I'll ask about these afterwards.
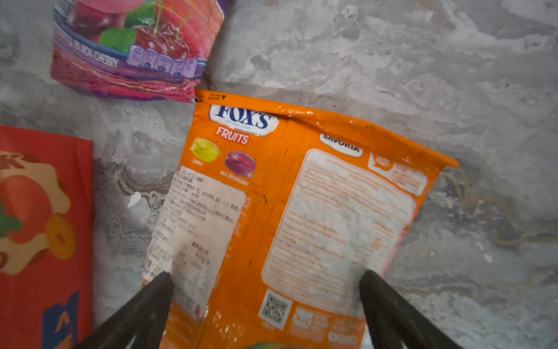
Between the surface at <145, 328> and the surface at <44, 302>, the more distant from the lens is the surface at <44, 302>.
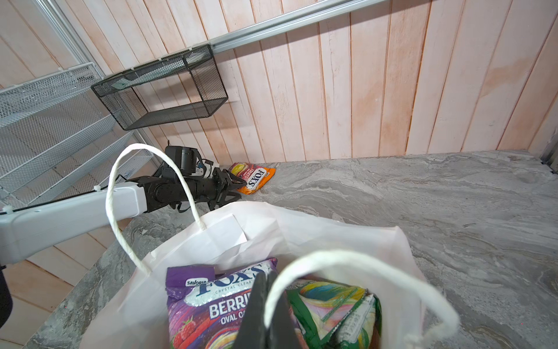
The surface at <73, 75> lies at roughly 585 mm from the camera.
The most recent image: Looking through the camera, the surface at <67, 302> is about 507 mm away.
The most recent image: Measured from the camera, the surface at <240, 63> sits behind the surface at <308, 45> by 70 mm.
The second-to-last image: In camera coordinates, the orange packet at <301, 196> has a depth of 90 mm.
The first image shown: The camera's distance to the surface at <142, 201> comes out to 137 mm.
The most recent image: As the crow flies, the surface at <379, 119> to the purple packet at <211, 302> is 544 mm.
